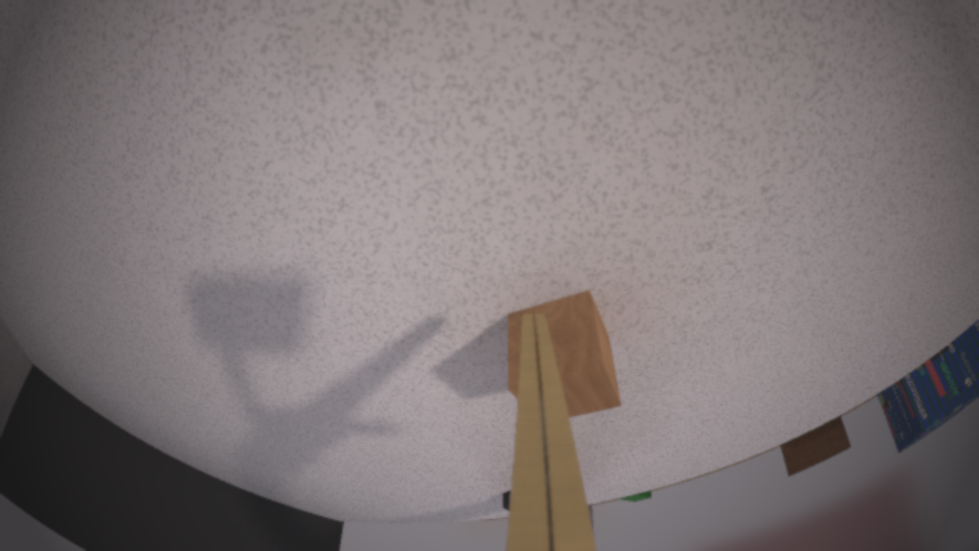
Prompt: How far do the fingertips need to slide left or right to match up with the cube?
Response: right 0.018m

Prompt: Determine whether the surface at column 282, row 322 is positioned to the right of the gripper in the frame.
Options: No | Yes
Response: No

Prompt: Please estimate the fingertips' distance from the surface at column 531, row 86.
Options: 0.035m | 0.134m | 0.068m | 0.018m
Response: 0.068m

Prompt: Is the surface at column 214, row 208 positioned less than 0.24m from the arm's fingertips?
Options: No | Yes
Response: Yes

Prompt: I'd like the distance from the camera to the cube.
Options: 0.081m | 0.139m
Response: 0.139m

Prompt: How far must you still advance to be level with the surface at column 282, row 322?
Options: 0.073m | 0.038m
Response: 0.038m

